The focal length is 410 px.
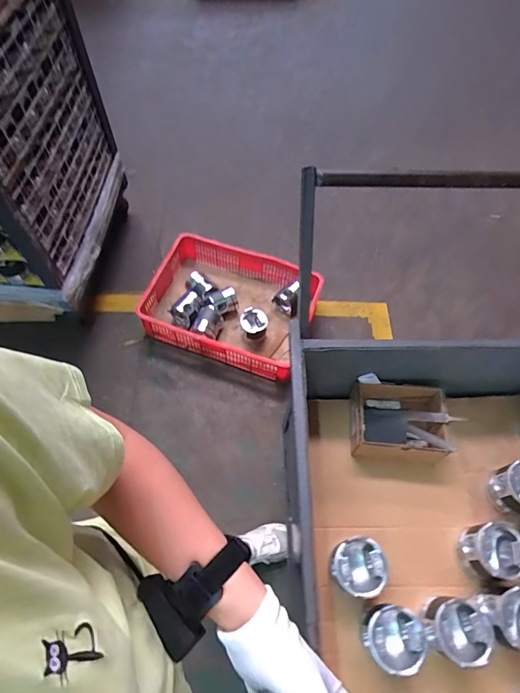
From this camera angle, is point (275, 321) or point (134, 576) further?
point (275, 321)

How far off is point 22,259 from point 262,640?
3.987 ft

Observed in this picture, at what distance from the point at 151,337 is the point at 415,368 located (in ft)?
3.312

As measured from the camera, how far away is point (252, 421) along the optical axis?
58.34 inches

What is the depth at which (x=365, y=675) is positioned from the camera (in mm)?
749

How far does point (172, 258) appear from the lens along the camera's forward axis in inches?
62.76

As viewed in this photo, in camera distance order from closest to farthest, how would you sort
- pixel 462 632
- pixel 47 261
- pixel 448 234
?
1. pixel 462 632
2. pixel 47 261
3. pixel 448 234

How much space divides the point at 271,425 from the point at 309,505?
29.90 inches

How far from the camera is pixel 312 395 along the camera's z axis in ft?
3.234

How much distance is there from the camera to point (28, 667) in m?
0.166

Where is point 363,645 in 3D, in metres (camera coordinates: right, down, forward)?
(0.188, 0.546, 0.740)

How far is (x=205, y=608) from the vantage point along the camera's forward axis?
334 mm

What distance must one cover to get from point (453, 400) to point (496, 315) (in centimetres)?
81.6

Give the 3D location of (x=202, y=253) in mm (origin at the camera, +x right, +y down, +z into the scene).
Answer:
(-248, -396, 1734)

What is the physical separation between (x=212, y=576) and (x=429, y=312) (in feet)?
5.483

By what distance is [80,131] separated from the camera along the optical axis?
1.452 m

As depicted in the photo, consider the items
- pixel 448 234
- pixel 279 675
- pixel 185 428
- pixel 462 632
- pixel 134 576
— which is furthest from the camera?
pixel 448 234

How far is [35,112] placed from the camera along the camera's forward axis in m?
1.084

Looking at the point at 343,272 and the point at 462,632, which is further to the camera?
the point at 343,272

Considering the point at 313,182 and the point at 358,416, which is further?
the point at 358,416

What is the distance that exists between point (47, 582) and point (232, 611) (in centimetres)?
19.2

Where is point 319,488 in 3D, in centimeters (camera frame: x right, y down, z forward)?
(13.2, 31.8, 90.9)

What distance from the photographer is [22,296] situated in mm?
1337
